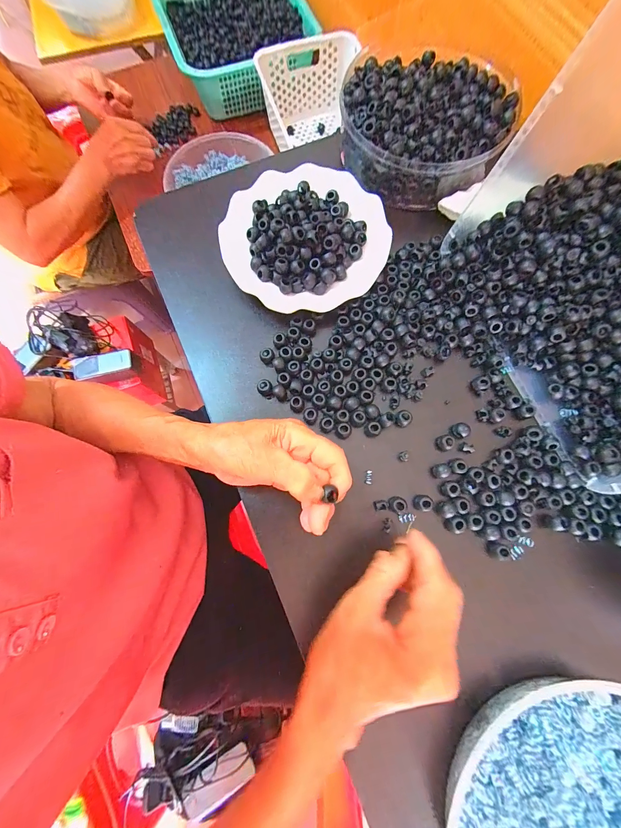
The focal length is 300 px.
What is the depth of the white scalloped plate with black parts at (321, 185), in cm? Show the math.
Edges: (218, 238), (391, 238)
Physical span ≈ 19.5 cm
Span in pixels = 391 - 218 = 173 px
Depth = focal length × physical span / span in pixels = 300 × 19.5 / 173 = 33.8 cm
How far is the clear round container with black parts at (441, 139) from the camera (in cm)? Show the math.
Edges: (341, 120), (519, 120)
Physical span ≈ 20.8 cm
Span in pixels = 519 - 341 = 178 px
Depth = focal length × physical span / span in pixels = 300 × 20.8 / 178 = 35.1 cm
